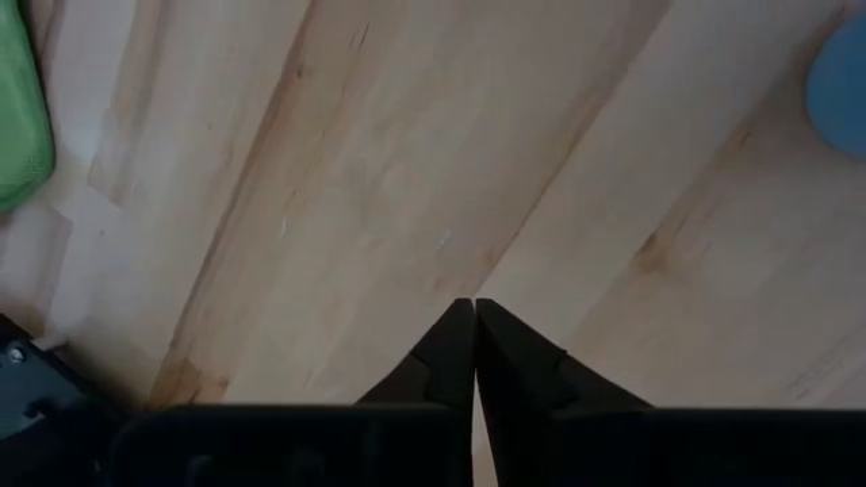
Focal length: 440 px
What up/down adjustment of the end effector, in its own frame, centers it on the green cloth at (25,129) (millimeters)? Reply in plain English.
34 mm up relative to the gripper axis.

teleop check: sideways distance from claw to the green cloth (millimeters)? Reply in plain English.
About 251 mm to the left.

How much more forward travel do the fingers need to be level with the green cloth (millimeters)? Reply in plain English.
About 164 mm, forward only.

